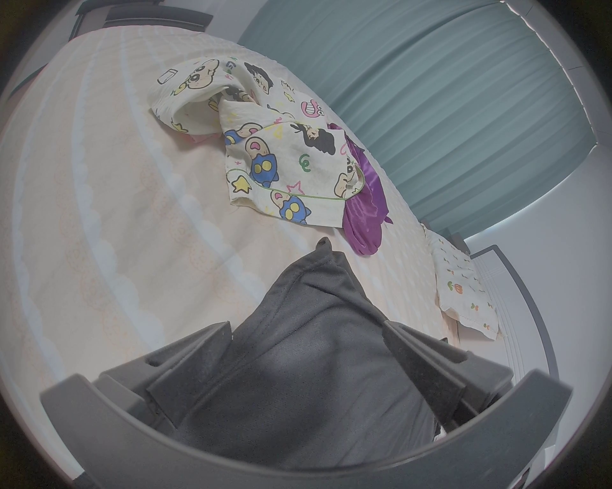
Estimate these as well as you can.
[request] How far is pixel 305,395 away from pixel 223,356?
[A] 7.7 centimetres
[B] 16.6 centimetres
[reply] [A] 7.7 centimetres
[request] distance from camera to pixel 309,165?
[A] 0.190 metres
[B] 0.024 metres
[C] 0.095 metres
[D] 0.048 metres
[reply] [A] 0.190 metres
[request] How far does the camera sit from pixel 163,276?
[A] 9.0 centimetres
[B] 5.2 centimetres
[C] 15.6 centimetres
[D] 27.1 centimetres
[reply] [A] 9.0 centimetres
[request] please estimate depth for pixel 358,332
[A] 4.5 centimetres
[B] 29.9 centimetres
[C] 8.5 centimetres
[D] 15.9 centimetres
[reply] [D] 15.9 centimetres
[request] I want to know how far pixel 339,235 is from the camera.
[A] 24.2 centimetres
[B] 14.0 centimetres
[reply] [A] 24.2 centimetres
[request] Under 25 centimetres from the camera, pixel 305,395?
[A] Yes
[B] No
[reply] [A] Yes
